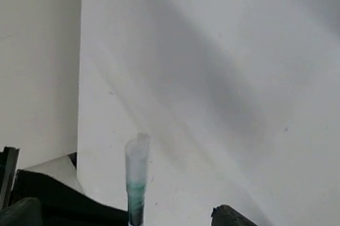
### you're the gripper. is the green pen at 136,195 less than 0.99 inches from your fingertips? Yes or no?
no

